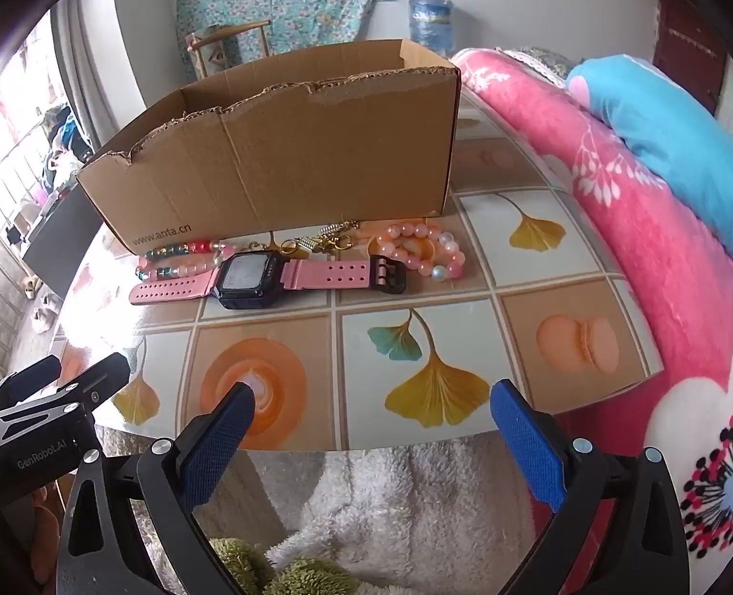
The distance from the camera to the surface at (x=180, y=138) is 5.4 inches.
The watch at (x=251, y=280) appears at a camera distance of 6.6 inches.
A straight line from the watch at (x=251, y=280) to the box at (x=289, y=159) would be 3.2 inches long.
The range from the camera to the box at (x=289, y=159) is 6.5 inches.
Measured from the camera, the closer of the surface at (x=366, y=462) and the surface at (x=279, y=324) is the surface at (x=366, y=462).
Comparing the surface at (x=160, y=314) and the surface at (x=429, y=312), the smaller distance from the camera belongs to the surface at (x=429, y=312).
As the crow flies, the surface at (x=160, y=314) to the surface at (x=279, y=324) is 4.4 inches.
